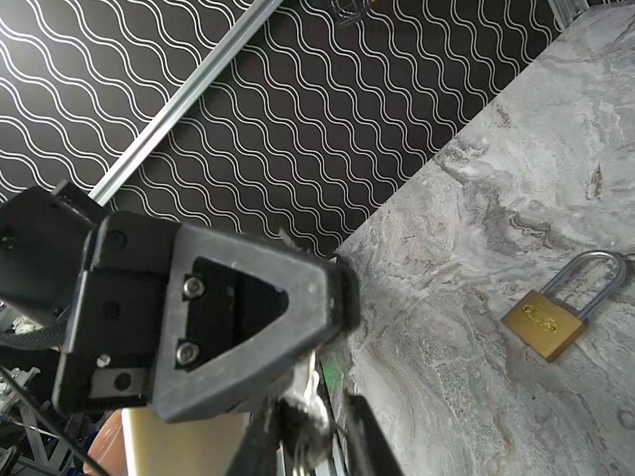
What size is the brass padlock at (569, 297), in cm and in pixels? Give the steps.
Real size ≈ 11.6 cm
Opposite edges: (525, 342), (615, 253)
Size in pixels = sqrt((615 - 525)^2 + (342 - 253)^2) = 127 px
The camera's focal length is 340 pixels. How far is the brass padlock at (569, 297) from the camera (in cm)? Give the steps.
Distance from the camera = focal length * real size / size in pixels = 340 * 11.6 / 127 = 31.1 cm
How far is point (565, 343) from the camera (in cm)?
30.6
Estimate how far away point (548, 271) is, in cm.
36.6
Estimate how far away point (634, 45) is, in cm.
47.6
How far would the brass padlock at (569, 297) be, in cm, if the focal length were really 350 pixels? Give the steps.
Distance from the camera = focal length * real size / size in pixels = 350 * 11.6 / 127 = 32.0 cm
